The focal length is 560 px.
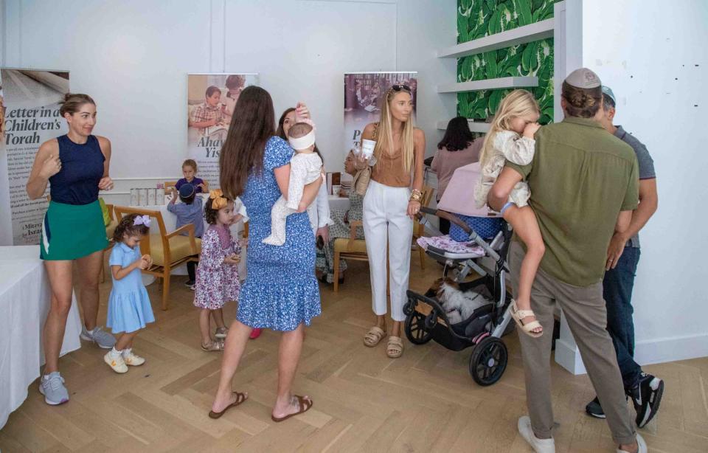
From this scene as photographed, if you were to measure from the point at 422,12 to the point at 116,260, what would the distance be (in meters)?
5.27

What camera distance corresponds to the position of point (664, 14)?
10.3 feet

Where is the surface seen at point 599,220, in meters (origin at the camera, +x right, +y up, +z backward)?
(0.95, 0.02, -2.15)

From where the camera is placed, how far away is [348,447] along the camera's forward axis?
256cm

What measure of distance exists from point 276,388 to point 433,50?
5.25m

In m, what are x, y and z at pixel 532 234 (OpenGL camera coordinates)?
(0.70, -0.03, -2.21)

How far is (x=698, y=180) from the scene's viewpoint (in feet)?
10.8

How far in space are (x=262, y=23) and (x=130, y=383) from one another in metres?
4.71

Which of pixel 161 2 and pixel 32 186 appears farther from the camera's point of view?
pixel 161 2

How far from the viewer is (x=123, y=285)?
10.6ft

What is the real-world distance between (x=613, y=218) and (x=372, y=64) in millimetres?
5216

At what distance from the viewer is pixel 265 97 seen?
2.51 meters

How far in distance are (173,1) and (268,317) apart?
4996mm

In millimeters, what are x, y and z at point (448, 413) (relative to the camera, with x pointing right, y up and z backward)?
(486, -959, -2867)

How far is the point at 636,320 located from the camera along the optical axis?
131 inches

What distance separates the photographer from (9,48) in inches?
229

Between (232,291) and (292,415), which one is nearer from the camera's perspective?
(292,415)

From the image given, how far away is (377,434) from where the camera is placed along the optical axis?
267cm

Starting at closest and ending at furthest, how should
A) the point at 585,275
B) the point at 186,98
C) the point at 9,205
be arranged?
the point at 585,275, the point at 9,205, the point at 186,98

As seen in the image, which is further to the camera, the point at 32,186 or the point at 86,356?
the point at 86,356

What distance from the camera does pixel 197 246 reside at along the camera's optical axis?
15.8 feet

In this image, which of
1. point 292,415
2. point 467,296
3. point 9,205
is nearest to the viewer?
point 292,415

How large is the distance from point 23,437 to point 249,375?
3.78ft
